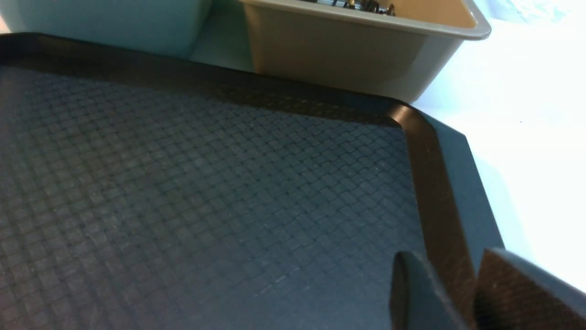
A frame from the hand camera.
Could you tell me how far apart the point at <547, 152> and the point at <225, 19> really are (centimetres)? 35.7
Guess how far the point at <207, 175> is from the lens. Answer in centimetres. 28.7
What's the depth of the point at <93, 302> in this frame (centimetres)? 21.1
